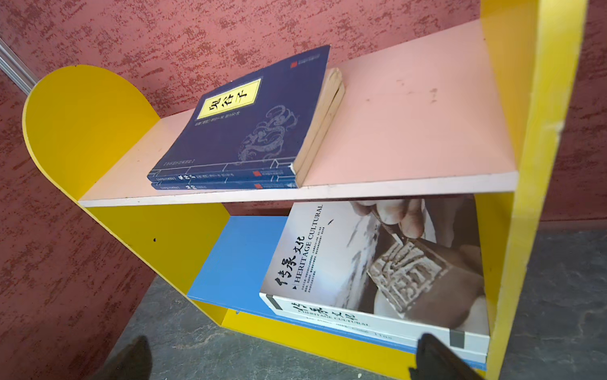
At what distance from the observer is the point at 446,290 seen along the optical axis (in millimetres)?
309

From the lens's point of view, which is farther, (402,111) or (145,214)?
(145,214)

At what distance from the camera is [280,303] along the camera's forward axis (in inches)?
15.07

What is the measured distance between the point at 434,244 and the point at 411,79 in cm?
19.8

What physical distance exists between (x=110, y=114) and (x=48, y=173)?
125 millimetres

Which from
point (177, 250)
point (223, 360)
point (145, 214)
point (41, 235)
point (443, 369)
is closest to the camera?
point (443, 369)

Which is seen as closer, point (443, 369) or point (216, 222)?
point (443, 369)

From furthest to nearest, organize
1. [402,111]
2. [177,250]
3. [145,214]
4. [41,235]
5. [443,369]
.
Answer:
1. [41,235]
2. [177,250]
3. [145,214]
4. [402,111]
5. [443,369]

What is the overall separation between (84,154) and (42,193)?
1.318ft

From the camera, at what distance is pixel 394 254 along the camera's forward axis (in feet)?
1.181

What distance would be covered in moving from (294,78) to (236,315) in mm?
538

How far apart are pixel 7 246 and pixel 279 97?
0.733m

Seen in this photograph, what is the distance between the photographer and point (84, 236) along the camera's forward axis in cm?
68.5

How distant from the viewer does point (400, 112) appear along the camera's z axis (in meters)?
0.217

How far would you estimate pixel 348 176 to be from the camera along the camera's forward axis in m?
0.188

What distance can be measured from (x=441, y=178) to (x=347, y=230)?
0.856ft

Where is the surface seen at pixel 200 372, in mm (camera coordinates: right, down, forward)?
(-225, 369, 555)

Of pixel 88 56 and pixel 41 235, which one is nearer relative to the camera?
pixel 88 56

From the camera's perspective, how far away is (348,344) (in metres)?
0.499

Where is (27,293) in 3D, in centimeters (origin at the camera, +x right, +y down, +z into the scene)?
(-64.5, 22.6, 56.5)

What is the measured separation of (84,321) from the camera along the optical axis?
2.179 ft

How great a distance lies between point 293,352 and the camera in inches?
20.60

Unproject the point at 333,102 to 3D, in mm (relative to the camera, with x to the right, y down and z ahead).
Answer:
(25, -73, 249)
